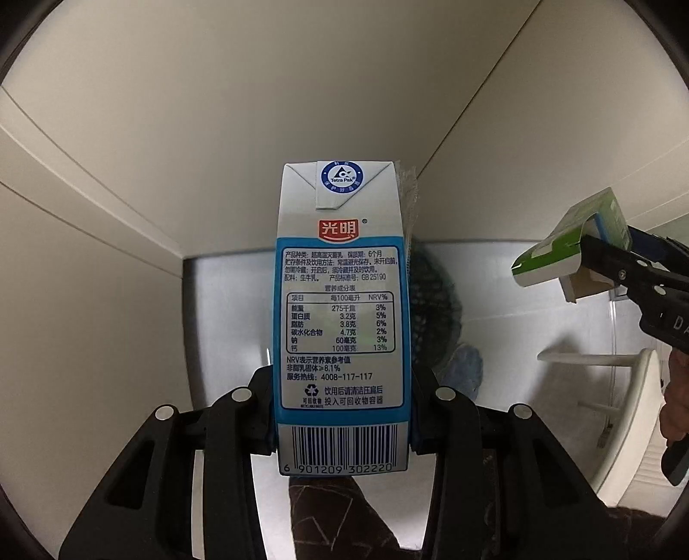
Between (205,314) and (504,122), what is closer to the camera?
(504,122)

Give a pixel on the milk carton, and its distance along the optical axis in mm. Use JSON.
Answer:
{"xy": [340, 310], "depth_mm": 76}

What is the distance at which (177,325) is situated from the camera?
50.2 cm

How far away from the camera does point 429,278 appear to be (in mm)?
432

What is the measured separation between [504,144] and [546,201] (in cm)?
24.0

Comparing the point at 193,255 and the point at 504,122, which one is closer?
the point at 504,122

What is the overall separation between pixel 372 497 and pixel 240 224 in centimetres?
80.2

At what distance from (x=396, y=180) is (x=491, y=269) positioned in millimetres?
745

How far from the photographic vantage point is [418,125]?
21.2 centimetres

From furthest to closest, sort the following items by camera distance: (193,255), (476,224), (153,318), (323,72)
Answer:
(193,255)
(476,224)
(153,318)
(323,72)

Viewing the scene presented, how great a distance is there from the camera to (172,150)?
0.199 m

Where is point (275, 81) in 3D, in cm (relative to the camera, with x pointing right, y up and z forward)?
(-4.9, 14.9, 14.9)

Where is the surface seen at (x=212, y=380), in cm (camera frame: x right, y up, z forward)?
(-32.1, -24.0, 57.6)

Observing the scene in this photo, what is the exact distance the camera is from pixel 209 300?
1.978 feet

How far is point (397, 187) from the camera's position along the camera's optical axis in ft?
0.279

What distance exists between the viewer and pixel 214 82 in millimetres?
135

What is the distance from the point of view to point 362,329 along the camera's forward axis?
7.4 cm
